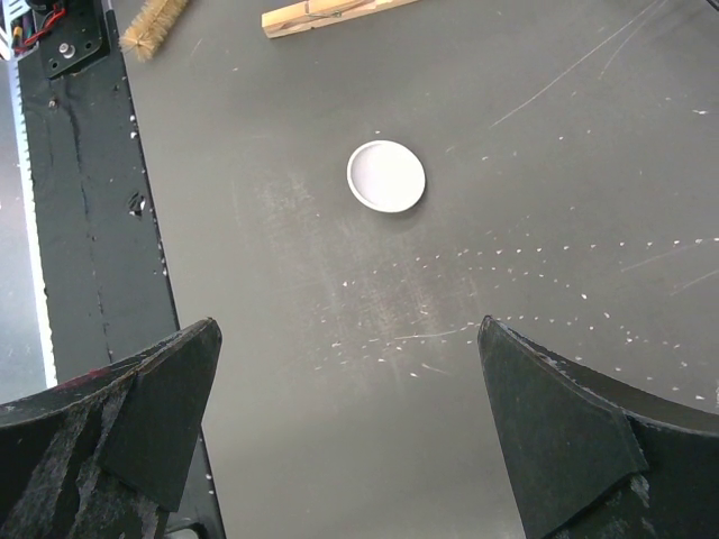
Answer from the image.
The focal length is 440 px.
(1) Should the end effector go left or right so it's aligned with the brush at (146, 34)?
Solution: The brush at (146, 34) lies to the gripper's left.
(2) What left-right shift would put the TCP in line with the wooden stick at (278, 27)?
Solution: With respect to the gripper tips, the lateral displacement of the wooden stick at (278, 27) is 5.9 centimetres left.
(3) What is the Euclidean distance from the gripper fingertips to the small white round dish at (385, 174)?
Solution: Straight-line range from the fingertips to the small white round dish at (385, 174): 17.3 centimetres.
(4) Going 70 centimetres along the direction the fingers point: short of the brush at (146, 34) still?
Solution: no
